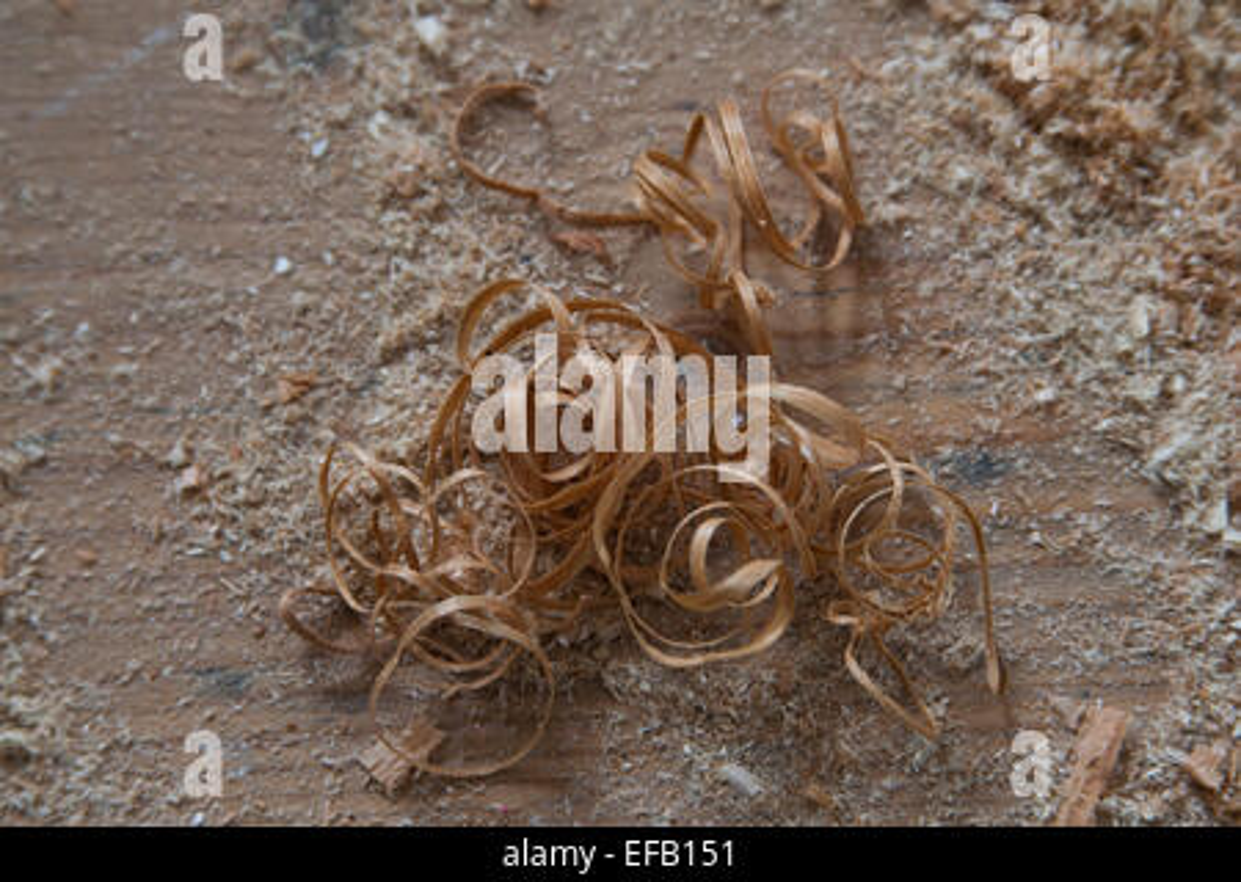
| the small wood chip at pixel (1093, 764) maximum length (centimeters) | 2.2 |
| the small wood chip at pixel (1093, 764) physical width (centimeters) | 0.7 |
